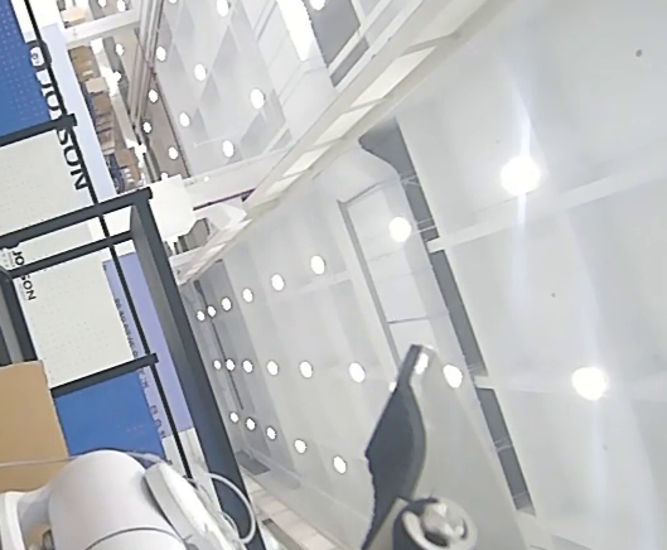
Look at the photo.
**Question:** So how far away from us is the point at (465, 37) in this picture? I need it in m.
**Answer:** About 5.354 m

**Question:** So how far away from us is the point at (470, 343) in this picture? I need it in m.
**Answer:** About 6.024 m

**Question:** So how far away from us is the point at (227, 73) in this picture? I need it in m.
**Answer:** About 6.343 m

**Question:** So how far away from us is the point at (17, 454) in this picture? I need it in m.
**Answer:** About 0.498 m

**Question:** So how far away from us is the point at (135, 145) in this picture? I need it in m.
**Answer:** About 5.858 m

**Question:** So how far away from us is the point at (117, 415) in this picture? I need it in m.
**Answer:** About 3.061 m

